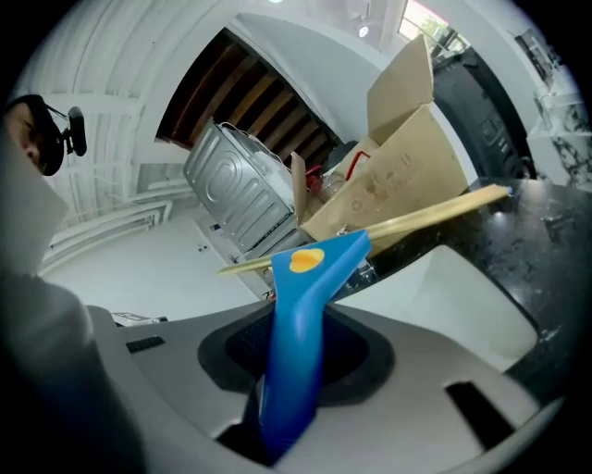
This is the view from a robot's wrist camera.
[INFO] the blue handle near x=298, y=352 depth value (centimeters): 7.6
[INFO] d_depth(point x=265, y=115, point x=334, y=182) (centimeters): 69.0
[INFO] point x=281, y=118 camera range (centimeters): 145.6
